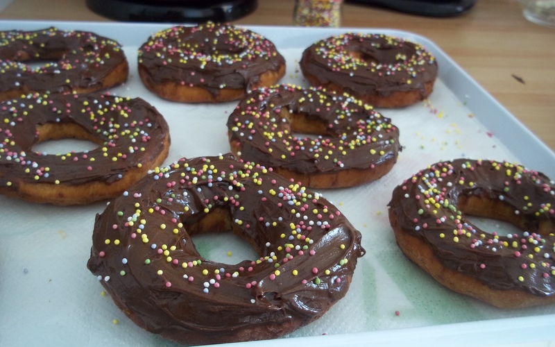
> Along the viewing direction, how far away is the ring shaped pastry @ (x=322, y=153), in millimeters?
I'd estimate 339 mm.
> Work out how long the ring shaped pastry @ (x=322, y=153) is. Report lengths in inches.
I'd put the ring shaped pastry @ (x=322, y=153) at 3.2 in.
